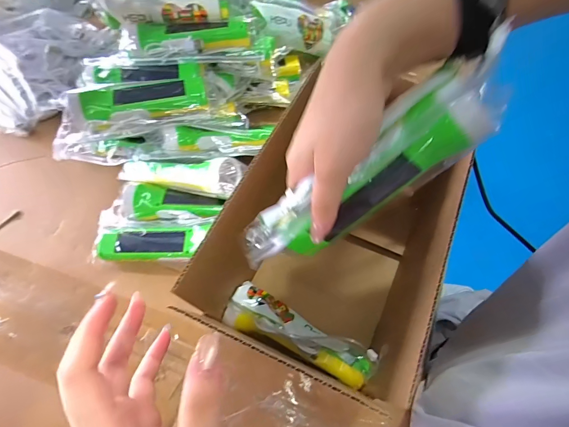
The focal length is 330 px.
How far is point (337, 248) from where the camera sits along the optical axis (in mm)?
430

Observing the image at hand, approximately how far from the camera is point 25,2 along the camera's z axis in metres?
0.762

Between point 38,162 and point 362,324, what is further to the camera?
point 38,162

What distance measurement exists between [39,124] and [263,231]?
1.806ft

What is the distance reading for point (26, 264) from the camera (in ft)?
1.577

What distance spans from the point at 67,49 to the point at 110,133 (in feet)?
0.880

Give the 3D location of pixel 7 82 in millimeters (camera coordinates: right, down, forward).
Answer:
(-451, -216, 584)

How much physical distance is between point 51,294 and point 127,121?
24.6 centimetres

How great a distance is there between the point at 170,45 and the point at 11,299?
15.80 inches

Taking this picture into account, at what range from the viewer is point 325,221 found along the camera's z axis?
0.746ft

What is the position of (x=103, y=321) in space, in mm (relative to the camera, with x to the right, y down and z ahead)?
(-101, 61, 195)

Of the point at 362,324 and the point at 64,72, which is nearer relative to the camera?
the point at 362,324

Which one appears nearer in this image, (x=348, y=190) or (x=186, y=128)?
(x=348, y=190)

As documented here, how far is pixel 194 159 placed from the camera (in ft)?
1.504

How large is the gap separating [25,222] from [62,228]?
0.203 ft

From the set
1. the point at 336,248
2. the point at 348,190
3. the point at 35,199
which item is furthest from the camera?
the point at 35,199

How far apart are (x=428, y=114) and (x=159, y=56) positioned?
0.422 meters

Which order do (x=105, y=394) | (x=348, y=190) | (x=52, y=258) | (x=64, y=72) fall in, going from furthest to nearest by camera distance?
(x=64, y=72), (x=52, y=258), (x=348, y=190), (x=105, y=394)

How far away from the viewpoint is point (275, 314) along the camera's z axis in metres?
0.353

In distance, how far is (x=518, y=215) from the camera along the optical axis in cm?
39.2

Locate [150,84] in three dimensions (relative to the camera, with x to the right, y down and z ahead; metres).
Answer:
(-0.176, -0.173, 0.458)

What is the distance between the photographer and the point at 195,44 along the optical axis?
471 mm

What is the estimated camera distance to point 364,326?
38.6cm
